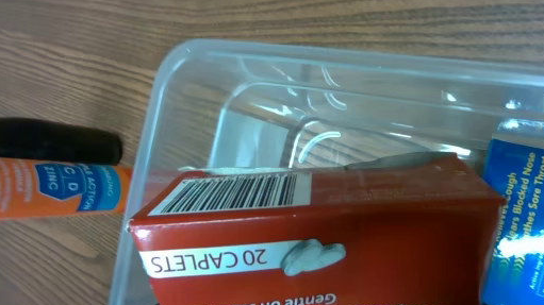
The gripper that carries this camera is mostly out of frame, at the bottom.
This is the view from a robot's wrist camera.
The red box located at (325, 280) lies roughly 4 cm from the fingertips.
Counting only the direction the gripper points, the container located at (259, 104) is ahead of the jaw tips by 17 cm.
Lining up the fingers on the container located at (259, 104) means moving them 4 cm left and 2 cm up.
